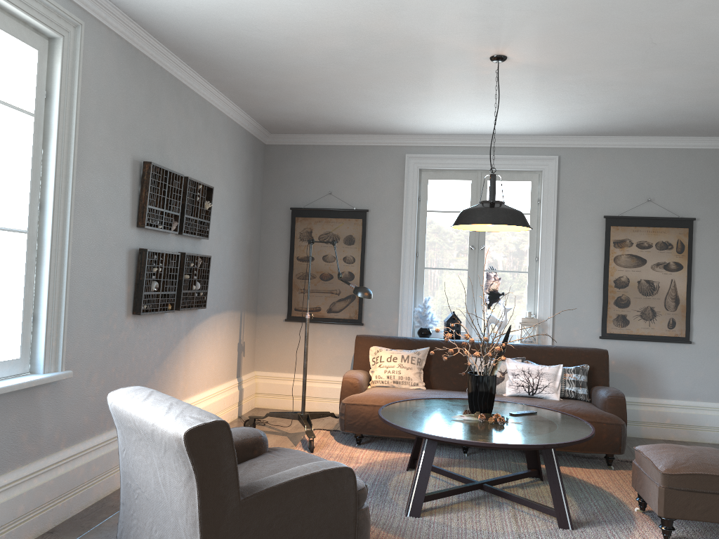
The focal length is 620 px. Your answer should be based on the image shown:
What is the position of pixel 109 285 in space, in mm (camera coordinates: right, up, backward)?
(-1445, -119, -3594)

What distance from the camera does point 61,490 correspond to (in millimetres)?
3157

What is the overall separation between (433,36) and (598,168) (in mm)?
2873

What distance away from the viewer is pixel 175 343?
448 centimetres

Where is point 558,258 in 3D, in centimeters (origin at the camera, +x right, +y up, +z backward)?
(187, 6, -584)

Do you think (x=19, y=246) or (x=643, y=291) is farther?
(x=643, y=291)

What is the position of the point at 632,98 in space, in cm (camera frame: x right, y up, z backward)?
(202, 123, -460)

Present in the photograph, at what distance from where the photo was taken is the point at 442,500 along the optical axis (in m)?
3.72

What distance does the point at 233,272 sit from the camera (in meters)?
5.57

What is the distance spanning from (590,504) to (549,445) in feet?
2.75

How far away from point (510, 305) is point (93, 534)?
4.09 meters

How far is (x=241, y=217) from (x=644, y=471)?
385 cm

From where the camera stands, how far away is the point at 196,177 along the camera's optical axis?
472cm

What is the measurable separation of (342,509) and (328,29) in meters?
2.58

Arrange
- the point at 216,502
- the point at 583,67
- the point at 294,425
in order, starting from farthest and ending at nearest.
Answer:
1. the point at 294,425
2. the point at 583,67
3. the point at 216,502

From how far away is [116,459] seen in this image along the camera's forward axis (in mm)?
3662

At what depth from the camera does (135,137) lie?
3.81 metres

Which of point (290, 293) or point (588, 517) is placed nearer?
point (588, 517)

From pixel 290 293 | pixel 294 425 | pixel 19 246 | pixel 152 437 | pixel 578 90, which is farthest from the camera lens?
pixel 290 293

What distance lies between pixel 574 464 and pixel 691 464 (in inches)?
57.4

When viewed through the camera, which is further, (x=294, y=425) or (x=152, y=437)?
(x=294, y=425)

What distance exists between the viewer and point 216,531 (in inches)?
84.3

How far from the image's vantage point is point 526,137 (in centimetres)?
586
